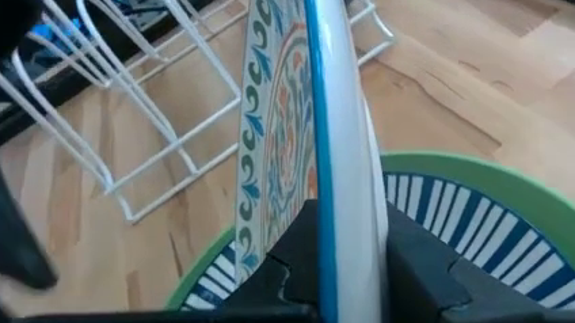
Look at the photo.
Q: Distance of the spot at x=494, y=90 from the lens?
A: 294 mm
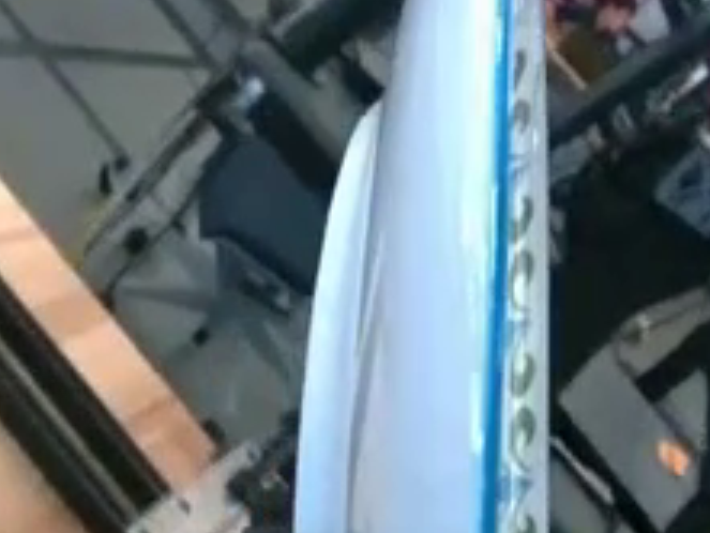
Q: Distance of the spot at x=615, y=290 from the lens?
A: 560 mm
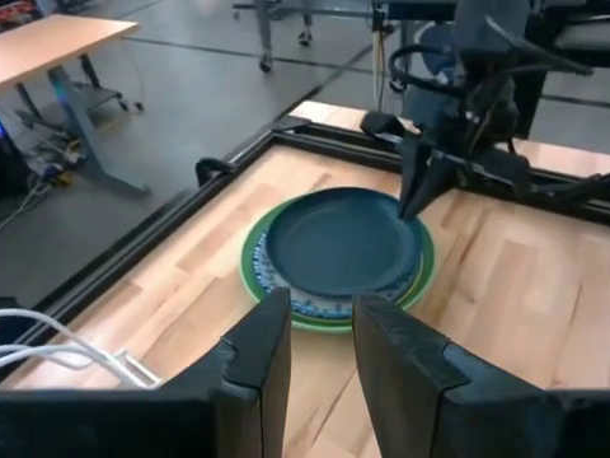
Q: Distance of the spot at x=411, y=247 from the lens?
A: 519 mm
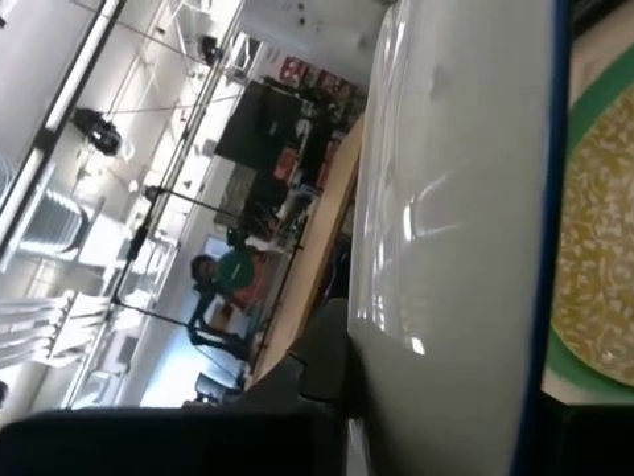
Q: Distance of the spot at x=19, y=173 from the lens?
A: 2396 mm
